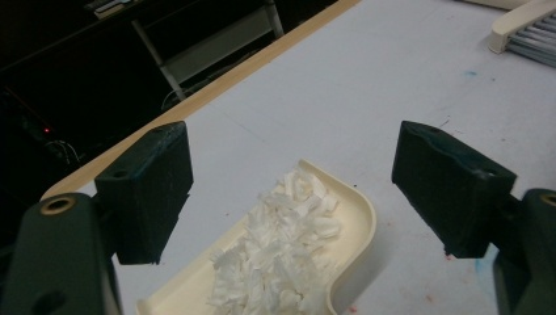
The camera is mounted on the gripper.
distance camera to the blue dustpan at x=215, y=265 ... Not in the image.
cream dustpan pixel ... x=354, y=217
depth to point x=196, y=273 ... 0.228 meters.
